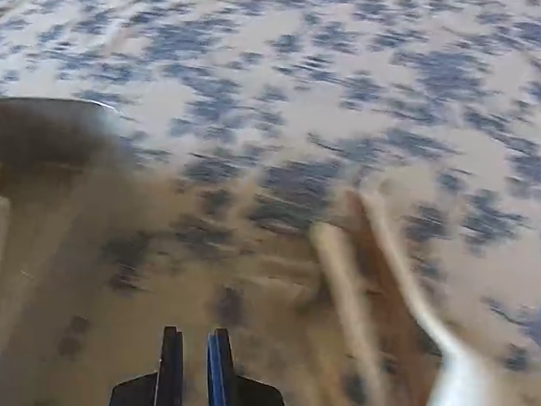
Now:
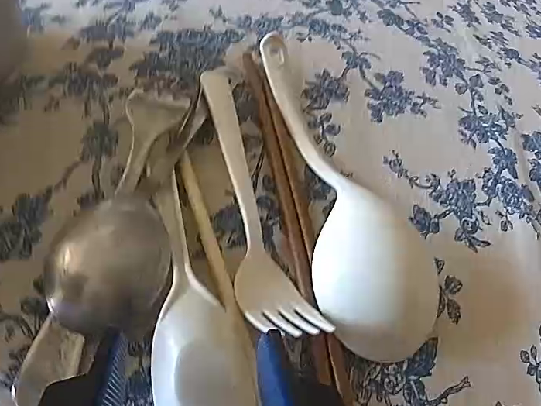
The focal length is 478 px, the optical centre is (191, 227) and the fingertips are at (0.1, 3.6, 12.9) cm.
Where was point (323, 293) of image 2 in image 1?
out of view
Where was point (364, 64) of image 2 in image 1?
[457, 186]
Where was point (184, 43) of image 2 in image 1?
[289, 180]
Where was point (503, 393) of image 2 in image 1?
out of view
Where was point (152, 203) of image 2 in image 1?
[285, 378]
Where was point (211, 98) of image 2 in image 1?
[327, 255]
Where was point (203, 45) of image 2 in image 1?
[307, 181]
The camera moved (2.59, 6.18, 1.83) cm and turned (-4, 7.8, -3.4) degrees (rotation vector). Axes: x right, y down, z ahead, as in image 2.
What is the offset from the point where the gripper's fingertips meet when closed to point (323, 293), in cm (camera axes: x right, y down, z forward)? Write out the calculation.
In image 1: out of view, so can't triangulate
Depth ≈ 15.6 cm
Right of the camera ≈ 4.5 cm
Down from the camera ≈ 2.2 cm
Offset = (right, down, depth) - fingertips = (4.5, 2.2, 15.6) - (0.1, 3.6, 12.9) = (4.4, -1.4, 2.7) cm
If I closed now, would that point be between the fingertips? no
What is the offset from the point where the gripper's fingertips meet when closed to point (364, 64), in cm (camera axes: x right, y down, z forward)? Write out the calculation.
In image 1: (457, 186)
Lens distortion: too large to triangulate
Depth ≈ 26.0 cm
Right of the camera ≈ 10.3 cm
Down from the camera ≈ -9.7 cm
Offset = (right, down, depth) - fingertips = (10.3, -9.7, 26.0) - (0.1, 3.6, 12.9) = (10.2, -13.3, 13.1) cm
If I closed now, would that point be between the fingertips? no
